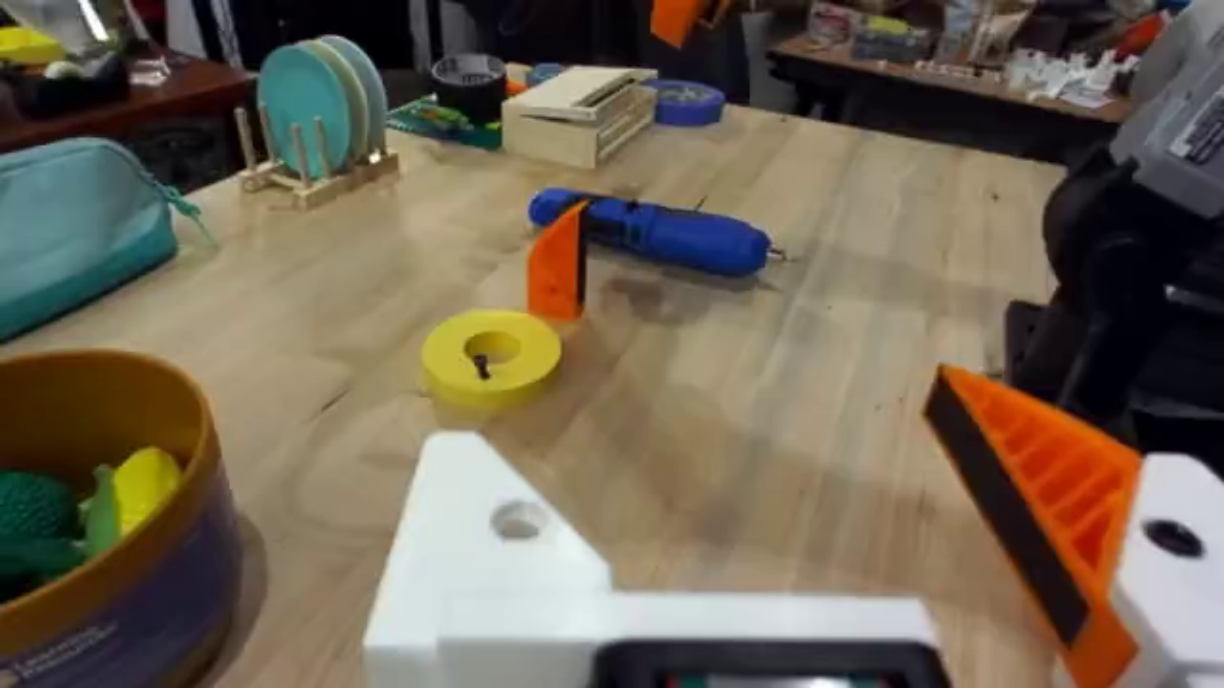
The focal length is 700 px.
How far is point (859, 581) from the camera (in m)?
0.33
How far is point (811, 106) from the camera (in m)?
1.92
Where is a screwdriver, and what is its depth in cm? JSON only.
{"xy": [653, 228], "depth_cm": 56.1}
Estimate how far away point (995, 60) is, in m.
1.65
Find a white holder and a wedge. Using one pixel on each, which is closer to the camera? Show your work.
White holder: at (502, 555), depth ≈ 11.9 cm
Wedge: at (557, 258), depth ≈ 47.9 cm
Comparison: 11.9 < 47.9
Closer: white holder
